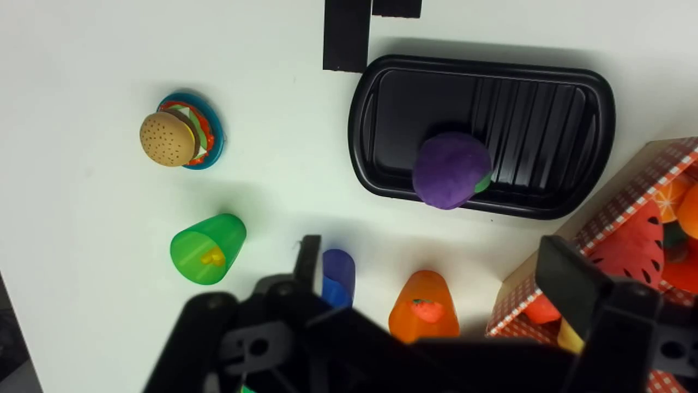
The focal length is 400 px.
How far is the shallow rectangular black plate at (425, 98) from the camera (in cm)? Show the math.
True span: about 26.0 cm
Edges: (348, 127), (611, 148)
Span in pixels = sqrt((611 - 348)^2 + (148 - 127)^2) = 264 px
Depth = focal length * true span / span in pixels = 400 * 26.0 / 264 = 39.4 cm
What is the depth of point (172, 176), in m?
0.554
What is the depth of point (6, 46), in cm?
53.4
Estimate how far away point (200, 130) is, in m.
0.487
